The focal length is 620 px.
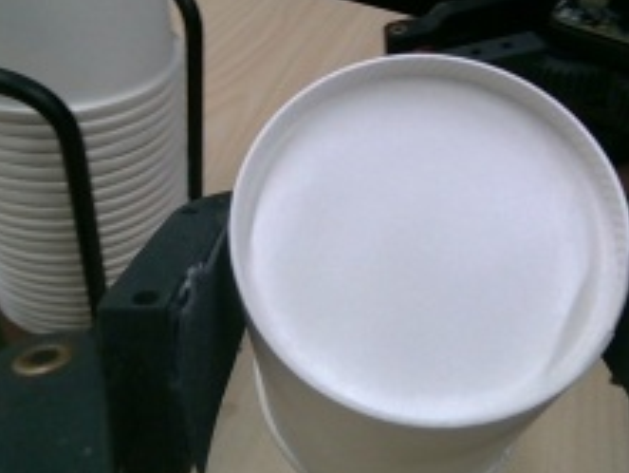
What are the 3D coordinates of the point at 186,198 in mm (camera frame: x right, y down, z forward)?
(-49, -15, 243)

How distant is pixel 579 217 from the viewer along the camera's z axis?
77mm

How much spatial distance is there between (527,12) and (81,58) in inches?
5.27

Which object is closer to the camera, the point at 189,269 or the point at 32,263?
the point at 189,269

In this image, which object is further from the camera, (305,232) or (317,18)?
(317,18)

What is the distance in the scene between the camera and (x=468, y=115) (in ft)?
0.267

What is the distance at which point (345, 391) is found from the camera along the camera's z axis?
0.074 m

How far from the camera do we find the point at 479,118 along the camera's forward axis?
0.267 feet

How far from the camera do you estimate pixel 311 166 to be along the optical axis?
0.083 metres

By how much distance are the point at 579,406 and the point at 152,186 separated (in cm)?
18.4

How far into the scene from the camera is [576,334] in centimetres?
7.5

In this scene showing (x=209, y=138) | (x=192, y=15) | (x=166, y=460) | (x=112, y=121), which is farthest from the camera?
(x=209, y=138)

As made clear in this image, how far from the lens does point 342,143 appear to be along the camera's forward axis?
0.082 meters

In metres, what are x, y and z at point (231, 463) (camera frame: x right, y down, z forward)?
(-0.028, 0.077, 0.217)

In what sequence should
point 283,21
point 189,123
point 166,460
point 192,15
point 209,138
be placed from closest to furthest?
point 166,460, point 192,15, point 189,123, point 209,138, point 283,21

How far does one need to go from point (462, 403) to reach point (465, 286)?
0.046ft

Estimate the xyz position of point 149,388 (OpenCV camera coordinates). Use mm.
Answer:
(-19, 17, 72)

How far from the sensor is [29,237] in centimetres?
19.8

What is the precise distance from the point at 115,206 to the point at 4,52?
56mm

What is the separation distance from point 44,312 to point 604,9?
8.21 inches

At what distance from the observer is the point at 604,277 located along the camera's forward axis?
74mm

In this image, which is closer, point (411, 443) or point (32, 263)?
point (411, 443)

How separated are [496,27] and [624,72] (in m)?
0.042
